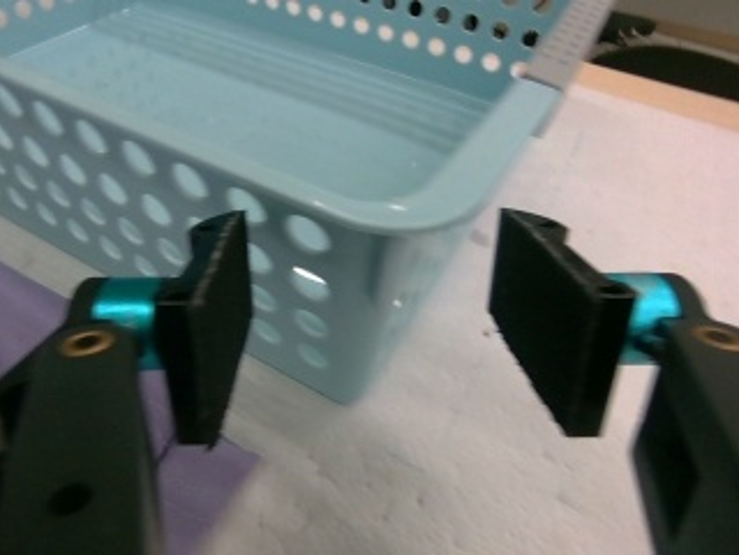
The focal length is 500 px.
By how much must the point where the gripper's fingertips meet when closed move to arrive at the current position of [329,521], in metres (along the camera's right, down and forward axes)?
(-0.011, 0.055, 0.014)

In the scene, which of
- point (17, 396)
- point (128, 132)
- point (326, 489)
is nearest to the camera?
point (17, 396)

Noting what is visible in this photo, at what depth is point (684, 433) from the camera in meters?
0.06

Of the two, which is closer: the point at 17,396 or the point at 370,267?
the point at 17,396

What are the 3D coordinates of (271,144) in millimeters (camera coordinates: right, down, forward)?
(-46, -62, 231)

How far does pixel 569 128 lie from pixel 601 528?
0.659 feet

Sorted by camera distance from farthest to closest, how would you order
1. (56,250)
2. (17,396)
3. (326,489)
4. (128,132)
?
(56,250) > (326,489) > (128,132) > (17,396)

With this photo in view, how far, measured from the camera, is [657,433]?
0.07 metres

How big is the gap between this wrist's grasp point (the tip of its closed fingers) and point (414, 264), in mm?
13

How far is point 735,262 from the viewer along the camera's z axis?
210 mm

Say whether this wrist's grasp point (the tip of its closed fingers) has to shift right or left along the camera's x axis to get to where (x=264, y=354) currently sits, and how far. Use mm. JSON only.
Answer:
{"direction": "left", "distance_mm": 32}

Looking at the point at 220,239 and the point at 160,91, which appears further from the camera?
the point at 160,91

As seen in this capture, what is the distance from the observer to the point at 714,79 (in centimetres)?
84.4

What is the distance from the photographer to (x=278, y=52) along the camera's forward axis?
0.29 meters

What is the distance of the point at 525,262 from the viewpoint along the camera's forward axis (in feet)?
0.30

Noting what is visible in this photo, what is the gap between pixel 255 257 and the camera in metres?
0.10

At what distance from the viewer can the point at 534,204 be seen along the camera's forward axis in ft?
0.73

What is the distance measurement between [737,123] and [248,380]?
0.33 metres

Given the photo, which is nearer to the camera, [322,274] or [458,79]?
[322,274]

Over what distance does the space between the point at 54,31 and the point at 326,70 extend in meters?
0.17

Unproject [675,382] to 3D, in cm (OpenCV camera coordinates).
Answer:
(3.9, 1.4, 6.7)

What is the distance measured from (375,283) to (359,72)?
0.22 m

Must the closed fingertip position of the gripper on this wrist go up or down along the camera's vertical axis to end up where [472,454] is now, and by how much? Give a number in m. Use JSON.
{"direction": "down", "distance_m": 0.043}

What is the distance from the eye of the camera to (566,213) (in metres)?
0.22

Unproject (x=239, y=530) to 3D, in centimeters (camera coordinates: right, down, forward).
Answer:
(-3.3, 6.3, 12.2)

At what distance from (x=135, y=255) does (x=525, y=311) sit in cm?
10.9

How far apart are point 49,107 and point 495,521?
14.3 centimetres
